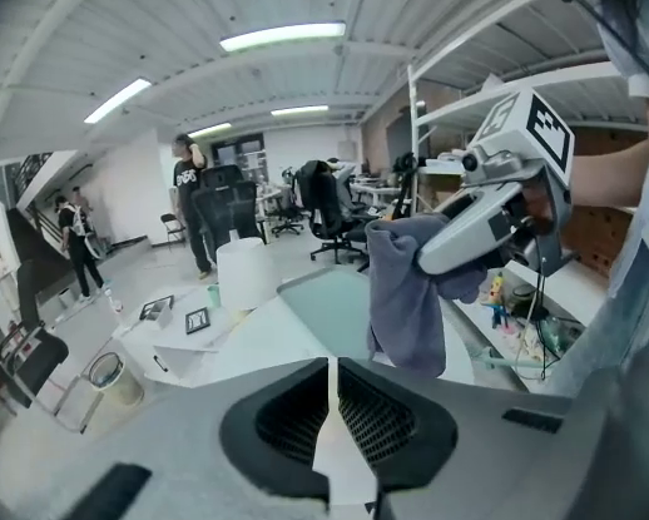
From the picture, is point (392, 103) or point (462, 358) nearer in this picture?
point (462, 358)

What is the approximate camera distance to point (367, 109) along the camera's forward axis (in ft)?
13.220

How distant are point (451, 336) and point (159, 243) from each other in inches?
212.64

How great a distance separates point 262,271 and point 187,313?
615mm

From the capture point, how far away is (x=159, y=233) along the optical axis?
363.4 cm

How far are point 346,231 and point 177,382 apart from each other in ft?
6.309

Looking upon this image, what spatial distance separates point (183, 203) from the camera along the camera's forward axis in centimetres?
178.7

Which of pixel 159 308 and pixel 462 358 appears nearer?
pixel 462 358

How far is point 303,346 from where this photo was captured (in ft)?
1.140

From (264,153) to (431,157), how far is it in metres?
4.257

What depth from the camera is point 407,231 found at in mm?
143

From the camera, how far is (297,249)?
2.775 meters

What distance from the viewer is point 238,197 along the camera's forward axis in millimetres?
1391

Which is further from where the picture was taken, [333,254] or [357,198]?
[357,198]

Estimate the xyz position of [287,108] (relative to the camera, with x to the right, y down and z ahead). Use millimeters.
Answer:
(-849, -3428, 3613)

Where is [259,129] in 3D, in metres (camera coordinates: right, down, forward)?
(-1.668, -3.359, 4.231)

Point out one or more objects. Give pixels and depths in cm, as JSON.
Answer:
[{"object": "cloth", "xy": [405, 311], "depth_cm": 14.7}]

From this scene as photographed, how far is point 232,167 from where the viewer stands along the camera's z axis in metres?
1.289
